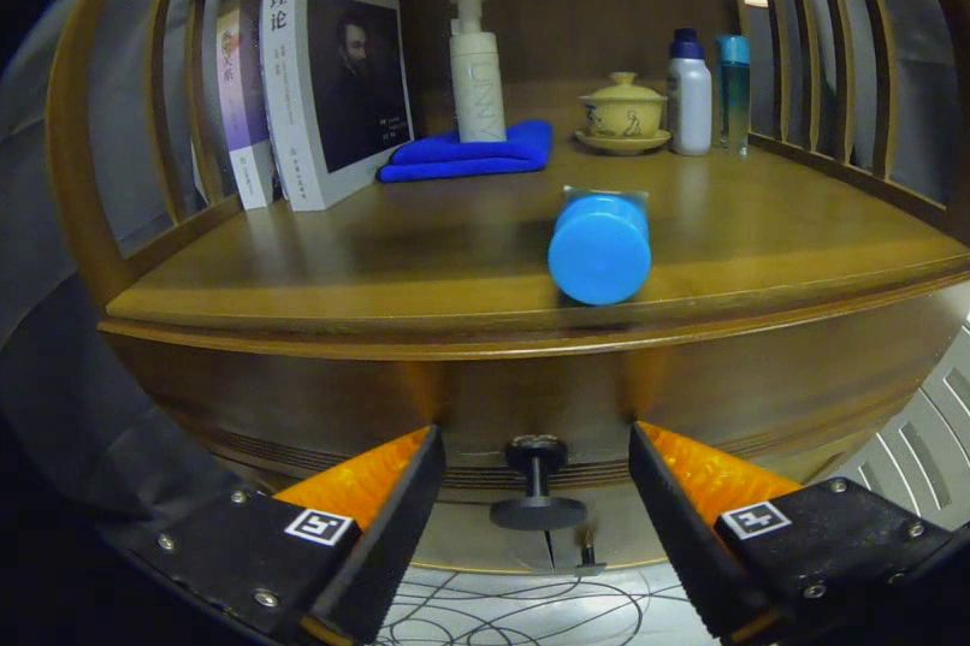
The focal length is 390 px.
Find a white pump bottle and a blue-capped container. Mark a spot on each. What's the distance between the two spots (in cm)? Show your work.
White pump bottle: pixel (475, 67), depth: about 29.6 cm
Blue-capped container: pixel (601, 247), depth: about 11.0 cm
Gap in the image plane: about 20.0 cm
Depth gap = 29.6 - 11.0 = 18.6 cm
Distance = sqrt(gap in the image plane^2 + depth gap^2) = sqrt(20.0^2 + 18.6^2) = 27.3 cm
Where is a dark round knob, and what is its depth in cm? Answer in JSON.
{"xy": [536, 481], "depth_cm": 11.8}
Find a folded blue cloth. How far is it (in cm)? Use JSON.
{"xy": [471, 153], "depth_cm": 28.9}
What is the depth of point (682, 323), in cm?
12.1
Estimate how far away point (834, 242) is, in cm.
14.9
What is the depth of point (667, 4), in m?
0.341
